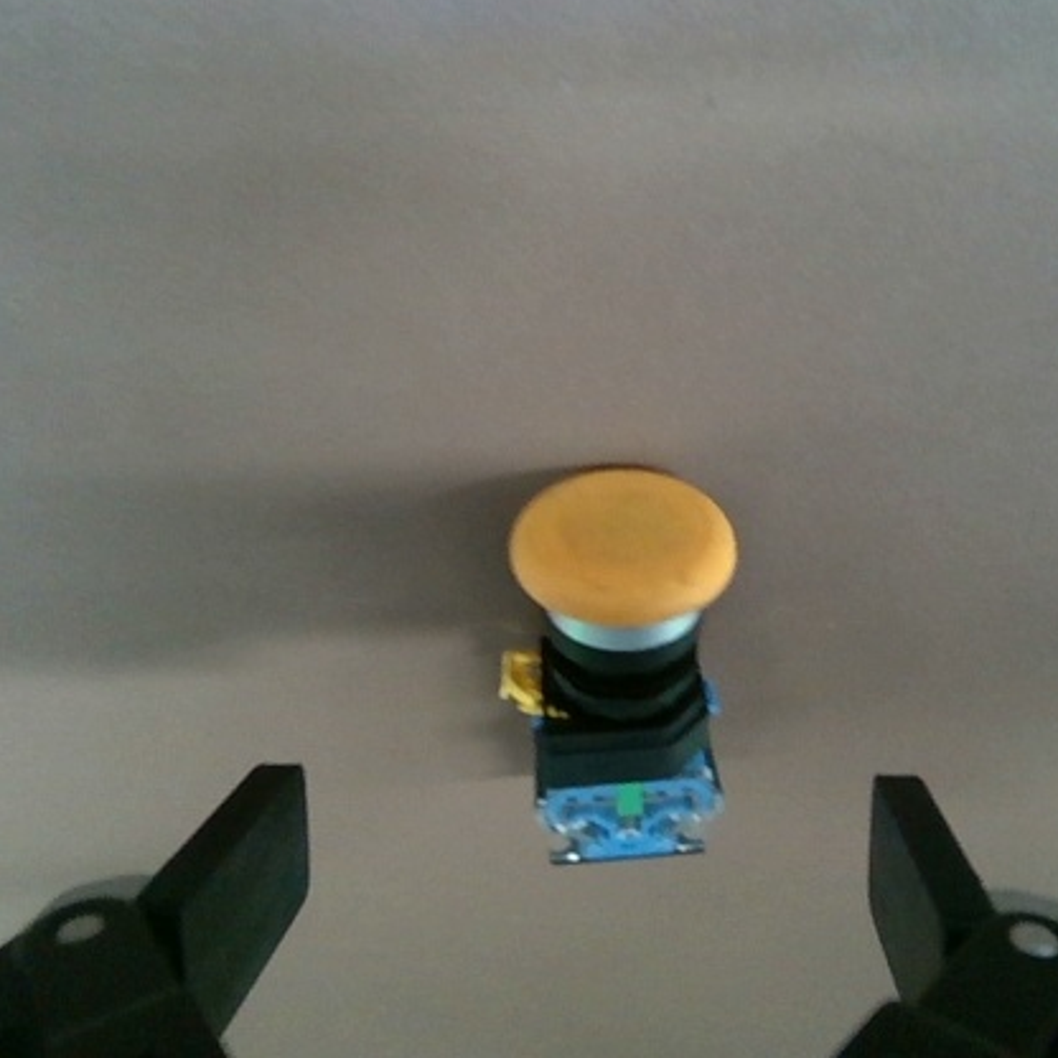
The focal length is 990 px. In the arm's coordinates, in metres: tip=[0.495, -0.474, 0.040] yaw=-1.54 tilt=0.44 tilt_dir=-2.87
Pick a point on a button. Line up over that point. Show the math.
Button: at (621, 639)
Going straight down, the gripper lands at: (582, 740)
Error right in the image ~ 0.008 m
Error up in the image ~ 0.027 m
Image right, in the arm's axes = (cos(yaw), sin(yaw)) = (cos(-1.54), sin(-1.54)) = (0.031, -1.000)
Image up, in the arm's axes = (-sin(yaw), cos(yaw)) = (1.000, 0.031)
Move = error right * image right + error up * image up = 0.008 * (0.031, -1.000) + 0.027 * (1.000, 0.031) = (0.027, -0.007) m
New position = tip + move = (0.495, -0.474) + (0.027, -0.007) = (0.522, -0.481) m
Length of the move = sqrt(0.027**2 + (-0.007)**2) = 0.028 m
Lined up already (within 0.02 m)? 0.028 >= 0.02, so no
